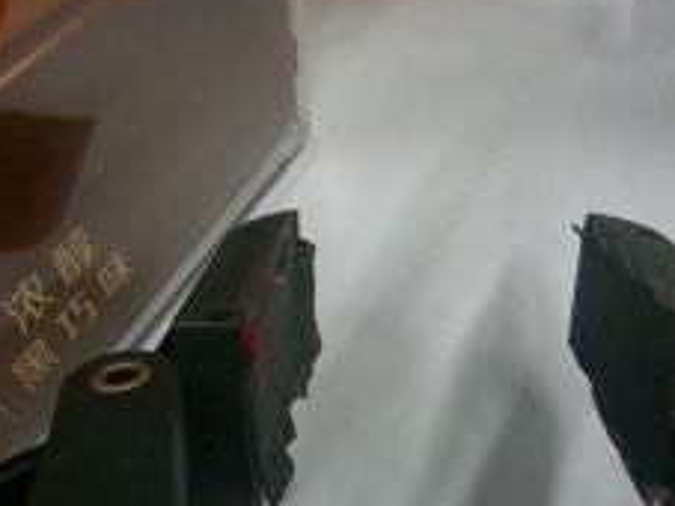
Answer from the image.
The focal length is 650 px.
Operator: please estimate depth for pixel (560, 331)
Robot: I'd say 125 mm.
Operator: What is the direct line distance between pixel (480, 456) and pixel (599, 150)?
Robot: It comes to 82 mm.
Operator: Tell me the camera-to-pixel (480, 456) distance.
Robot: I'd estimate 112 mm.
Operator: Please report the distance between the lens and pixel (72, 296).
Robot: The camera is 104 mm from pixel (72, 296).
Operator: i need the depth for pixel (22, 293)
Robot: Somewhere near 93 mm.
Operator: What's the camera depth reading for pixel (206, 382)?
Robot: Close to 71 mm.
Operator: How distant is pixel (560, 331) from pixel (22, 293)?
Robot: approx 94 mm
